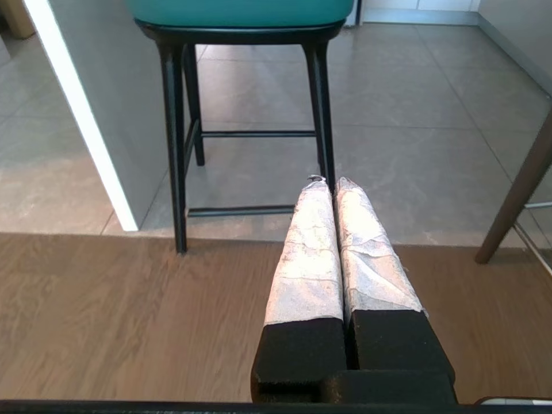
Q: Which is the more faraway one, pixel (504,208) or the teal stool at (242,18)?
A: pixel (504,208)
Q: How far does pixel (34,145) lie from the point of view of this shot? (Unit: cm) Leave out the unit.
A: 136.1
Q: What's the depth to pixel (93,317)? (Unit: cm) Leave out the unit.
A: 84.9
